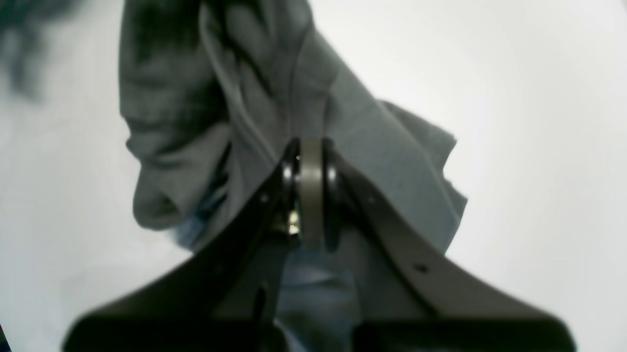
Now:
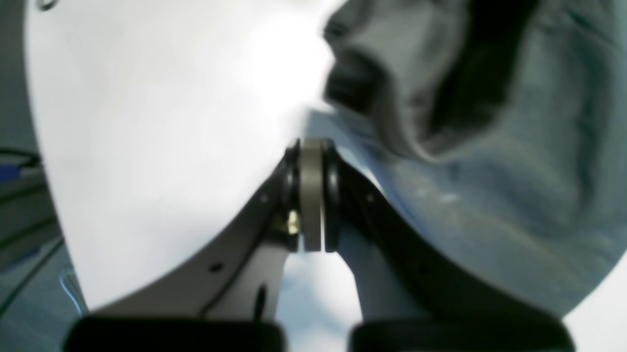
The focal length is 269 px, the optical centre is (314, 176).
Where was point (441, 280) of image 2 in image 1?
on the gripper
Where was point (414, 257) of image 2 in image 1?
on the gripper
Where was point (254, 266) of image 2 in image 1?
on the gripper
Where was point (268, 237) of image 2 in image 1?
on the gripper
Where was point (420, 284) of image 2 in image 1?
on the gripper
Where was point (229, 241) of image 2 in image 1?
on the gripper
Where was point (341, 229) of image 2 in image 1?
on the gripper
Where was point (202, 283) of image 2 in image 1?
on the gripper
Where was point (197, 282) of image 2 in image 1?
on the gripper
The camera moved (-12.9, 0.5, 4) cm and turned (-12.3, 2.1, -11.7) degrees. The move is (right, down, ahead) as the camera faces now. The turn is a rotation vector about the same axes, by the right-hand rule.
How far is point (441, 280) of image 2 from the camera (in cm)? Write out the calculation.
Same point in image 1: it moves with the camera, so can't triangulate
Depth by eye ≈ 5.5 cm
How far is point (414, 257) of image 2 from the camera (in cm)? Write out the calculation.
Same point in image 1: it moves with the camera, so can't triangulate
Depth by eye ≈ 6.1 cm
